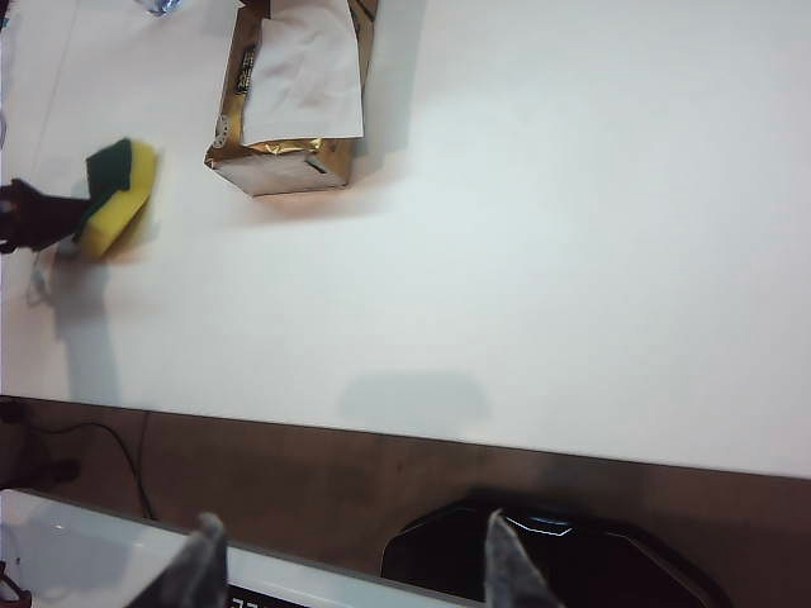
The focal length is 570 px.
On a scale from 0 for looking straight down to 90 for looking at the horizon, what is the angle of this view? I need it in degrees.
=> 32 deg.
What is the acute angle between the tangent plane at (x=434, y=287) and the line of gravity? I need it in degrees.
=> 90 deg.
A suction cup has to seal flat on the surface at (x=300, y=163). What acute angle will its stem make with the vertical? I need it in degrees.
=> 86 deg.
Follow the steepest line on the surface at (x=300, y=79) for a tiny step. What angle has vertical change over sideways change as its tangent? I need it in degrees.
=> 18 deg.
